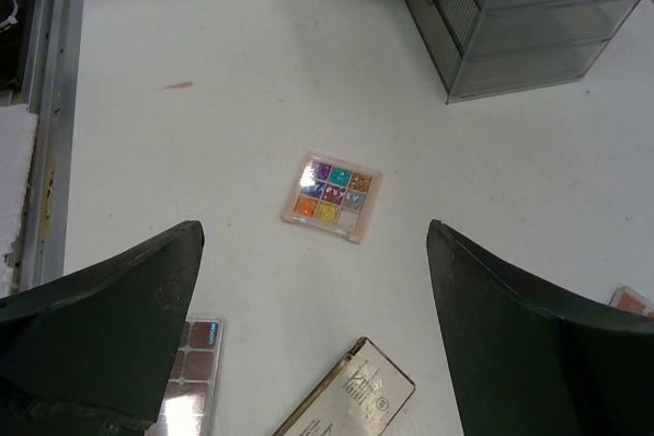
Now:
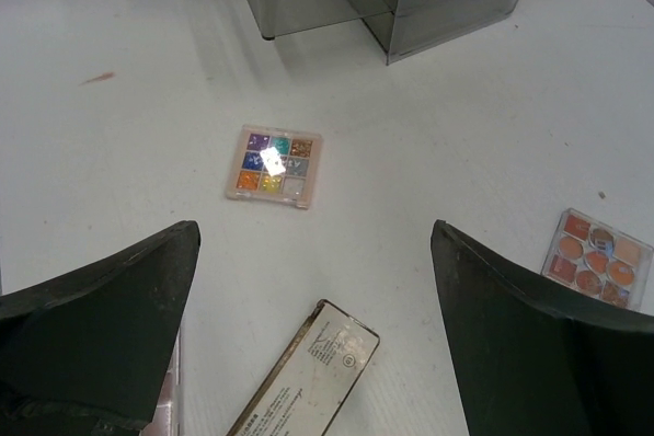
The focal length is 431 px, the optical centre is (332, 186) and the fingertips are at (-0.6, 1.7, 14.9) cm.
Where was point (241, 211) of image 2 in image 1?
[294, 236]
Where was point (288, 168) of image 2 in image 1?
[346, 200]
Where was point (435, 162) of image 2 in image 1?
[490, 217]
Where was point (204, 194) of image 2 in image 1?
[261, 213]
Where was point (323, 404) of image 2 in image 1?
out of view
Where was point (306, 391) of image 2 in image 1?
[336, 427]
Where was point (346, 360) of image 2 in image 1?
[379, 403]
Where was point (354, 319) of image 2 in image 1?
[392, 362]
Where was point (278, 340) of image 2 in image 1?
[315, 370]
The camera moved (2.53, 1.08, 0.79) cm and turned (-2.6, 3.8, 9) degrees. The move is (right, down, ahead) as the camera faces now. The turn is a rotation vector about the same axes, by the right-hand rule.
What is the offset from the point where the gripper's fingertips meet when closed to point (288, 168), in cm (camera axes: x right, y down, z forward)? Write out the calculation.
Match in image 1: (346, 200)
Lens distortion: small
Without the rotation = (346, 200) rotated by (2.6, -3.8, -9) degrees = (318, 180)
Disparity in x = 318 - 288 = 30 px
Pixels from centre = 318 - 332 = -14 px
Depth = (focal length × move right - pixels from centre × move ahead) / disparity = (431 × 2.53 - (-14) × 0.79) / 30 = (1090.43 - (-11.06)) / 30 = 1101.49 / 30 = 36.7 cm
Right of the camera = (x - centre x) × depth / focal length = (288 - 332) × 36.7 / 431 = -3.7 cm
Down from the camera = (y - centre y) × depth / focal length = (168 - 186) × 36.7 / 431 = -1.5 cm
Offset = (right, down, depth) - fingertips = (-3.7, -1.5, 36.7) - (-0.6, 1.7, 14.9) = (-3.1, -3.2, 21.8) cm
Would closing now pinch that exact spot? no
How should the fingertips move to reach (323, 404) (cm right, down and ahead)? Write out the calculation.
Match in image 1: out of view, so can't triangulate
Depth ≈ 28.3 cm
Right of the camera ≈ -0.6 cm
Down from the camera ≈ 14.5 cm
Offset = (right, down, depth) - fingertips = (-0.6, 14.5, 28.3) - (-0.6, 1.7, 14.9) = (0.0, 12.8, 13.4) cm
Would closing now pinch that exact spot? no
